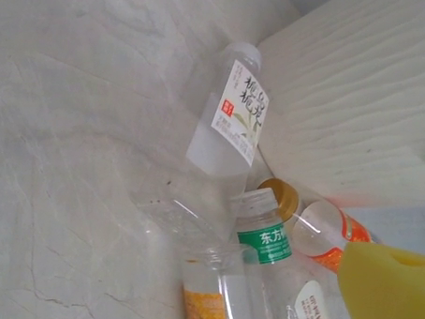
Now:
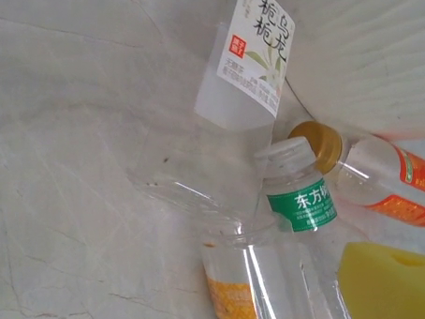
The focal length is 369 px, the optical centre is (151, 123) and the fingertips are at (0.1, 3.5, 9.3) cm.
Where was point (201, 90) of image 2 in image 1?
[193, 139]
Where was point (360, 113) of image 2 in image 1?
[314, 178]
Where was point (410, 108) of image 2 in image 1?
[351, 176]
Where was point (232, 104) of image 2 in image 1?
[217, 153]
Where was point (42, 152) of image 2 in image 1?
[69, 165]
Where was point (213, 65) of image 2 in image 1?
[205, 120]
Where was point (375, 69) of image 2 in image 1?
[326, 142]
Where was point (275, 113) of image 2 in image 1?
[250, 164]
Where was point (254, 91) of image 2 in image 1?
[236, 143]
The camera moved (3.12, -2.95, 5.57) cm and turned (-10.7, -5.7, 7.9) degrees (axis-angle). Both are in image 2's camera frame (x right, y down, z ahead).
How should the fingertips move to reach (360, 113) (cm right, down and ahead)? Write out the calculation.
In image 1: (314, 178)
Lens distortion: small
Corrected for the turn = (314, 178) rotated by (10.7, 5.7, -7.9) degrees = (361, 83)
Parallax in y = 83 - 113 = -30 px
Pixels from centre = 83 - 123 = -40 px
Depth = (focal length * move down - pixels from centre * move ahead) / parallax = (369 * (-2.95) - (-40) * 5.57) / (-30) = (-1088.55 - (-222.8)) / (-30) = -865.75 / (-30) = 28.9 cm
Right of the camera = (x - centre x) * depth / focal length = (360 - 151) * 28.9 / 369 = 16.4 cm
Down from the camera = (y - centre y) * depth / focal length = (113 - 123) * 28.9 / 369 = -0.8 cm
Offset = (right, down, depth) - fingertips = (16.4, -0.8, 28.9) - (0.1, 3.5, 9.3) = (16.3, -4.3, 19.6) cm
Between the fingers? no
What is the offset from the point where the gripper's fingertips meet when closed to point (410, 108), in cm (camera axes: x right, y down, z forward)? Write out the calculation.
In image 1: (351, 176)
Lens distortion: small
Corrected for the turn = (351, 176) rotated by (10.7, 5.7, -7.9) degrees = (402, 76)
Parallax in y = 76 - 108 = -32 px
Pixels from centre = 76 - 123 = -47 px
Depth = (focal length * move down - pixels from centre * move ahead) / parallax = (369 * (-2.95) - (-47) * 5.57) / (-32) = (-1088.55 - (-261.79)) / (-32) = -826.76 / (-32) = 25.8 cm
Right of the camera ≈ 18.3 cm
Down from the camera ≈ -1.1 cm
Offset = (right, down, depth) - fingertips = (18.3, -1.1, 25.8) - (0.1, 3.5, 9.3) = (18.2, -4.6, 16.5) cm
Between the fingers? no
